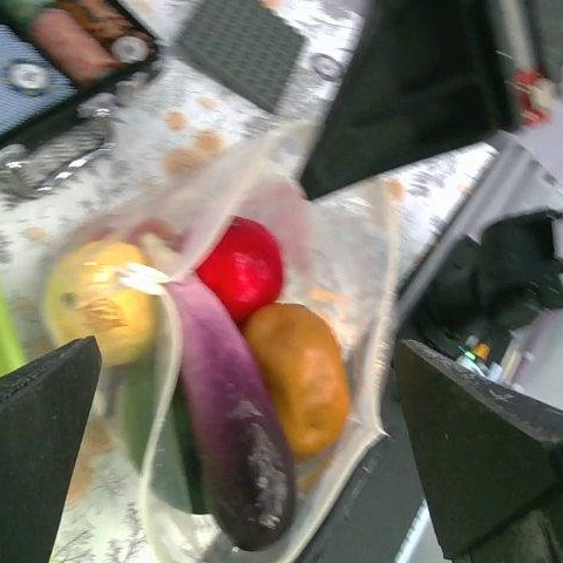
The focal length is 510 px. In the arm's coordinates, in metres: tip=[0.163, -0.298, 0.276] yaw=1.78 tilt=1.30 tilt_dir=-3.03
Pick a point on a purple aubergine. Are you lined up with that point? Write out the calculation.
Purple aubergine: at (228, 411)
Going straight down, the gripper lands at: (163, 413)
Offset right in the picture ≈ 0.025 m
Offset up in the picture ≈ -0.001 m
Picture right, in the arm's axes = (cos(yaw), sin(yaw)) = (cos(1.78), sin(1.78)) = (-0.208, 0.978)
Picture up, in the arm's axes = (-sin(yaw), cos(yaw)) = (-0.978, -0.208)
Move = offset right × picture right + offset up × picture up = 0.025 × (-0.208, 0.978) + (-0.001) × (-0.978, -0.208) = (-0.004, 0.025) m
Goal = tip + move = (0.163, -0.298) + (-0.004, 0.025) = (0.159, -0.273) m
Length of the move = √((-0.004)² + 0.025²) = 0.025 m
Lined up (within 0.02 m)? 0.025 ≥ 0.02, so no
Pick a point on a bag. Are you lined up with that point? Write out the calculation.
Bag: at (351, 252)
Going straight down, the gripper lands at: (163, 413)
Offset right in the picture ≈ 0.210 m
Offset up in the picture ≈ 0.200 m
Picture right, in the arm's axes = (cos(yaw), sin(yaw)) = (cos(1.78), sin(1.78)) = (-0.208, 0.978)
Picture up, in the arm's axes = (-sin(yaw), cos(yaw)) = (-0.978, -0.208)
Move = offset right × picture right + offset up × picture up = 0.210 × (-0.208, 0.978) + 0.200 × (-0.978, -0.208) = (-0.239, 0.164) m
Goal = tip + move = (0.163, -0.298) + (-0.239, 0.164) = (-0.076, -0.134) m
Length of the move = √((-0.239)² + 0.164²) = 0.290 m
Lined up (within 0.02 m)? 0.290 ≥ 0.02, so no
